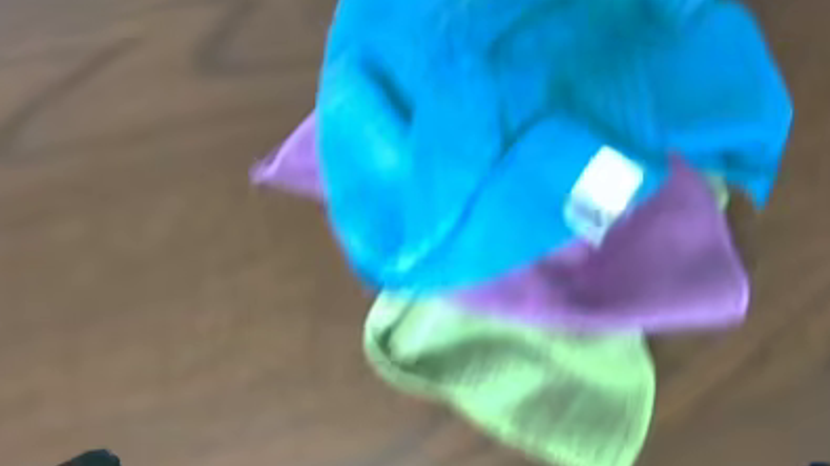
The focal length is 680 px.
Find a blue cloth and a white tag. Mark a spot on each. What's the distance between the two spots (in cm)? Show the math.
Blue cloth: pixel (545, 59), depth ≈ 30.7 cm
White tag: pixel (610, 181), depth ≈ 29.3 cm
Gap across the image ≈ 6.2 cm
Depth gap = 30.7 − 29.3 = 1.4 cm
Distance = √(gap across the image² + depth gap²) = √(6.2² + 1.4²) = 6.4 cm
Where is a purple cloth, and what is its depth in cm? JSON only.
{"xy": [660, 280], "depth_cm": 30.7}
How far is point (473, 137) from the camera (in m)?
0.301
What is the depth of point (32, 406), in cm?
36.1
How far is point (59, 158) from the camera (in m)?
0.382
